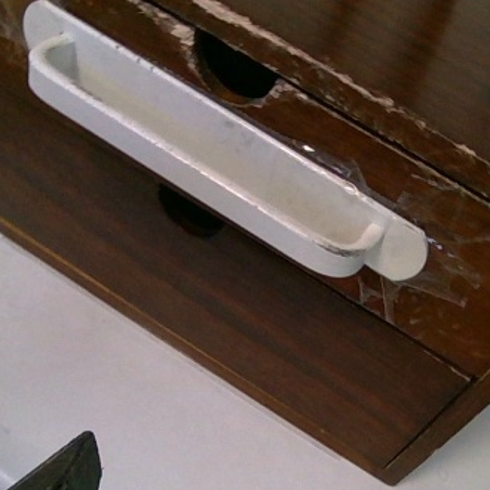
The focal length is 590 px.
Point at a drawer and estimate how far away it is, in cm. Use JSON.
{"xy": [377, 363], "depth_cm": 30.2}
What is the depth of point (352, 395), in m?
0.328
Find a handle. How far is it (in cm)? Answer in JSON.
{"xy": [113, 113], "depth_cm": 23.8}
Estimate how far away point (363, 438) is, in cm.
34.7
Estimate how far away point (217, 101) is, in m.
0.252
